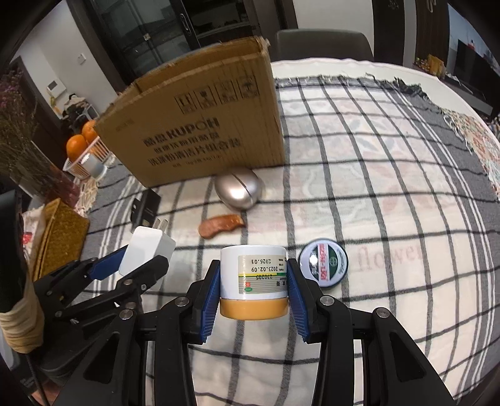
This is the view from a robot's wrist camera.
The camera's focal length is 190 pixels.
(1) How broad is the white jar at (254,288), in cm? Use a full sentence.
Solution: The white jar at (254,288) is approximately 3.5 centimeters in width.
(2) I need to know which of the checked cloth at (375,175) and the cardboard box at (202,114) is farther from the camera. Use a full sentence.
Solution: Comparing how far the checked cloth at (375,175) and the cardboard box at (202,114) are from the camera, the farther is the checked cloth.
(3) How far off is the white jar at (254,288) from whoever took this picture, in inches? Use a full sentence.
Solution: The depth of the white jar at (254,288) is 3.6 inches.
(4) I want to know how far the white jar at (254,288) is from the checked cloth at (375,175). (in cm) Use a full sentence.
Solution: A string stretched from the white jar at (254,288) to the checked cloth at (375,175) would measure 21.6 centimeters.
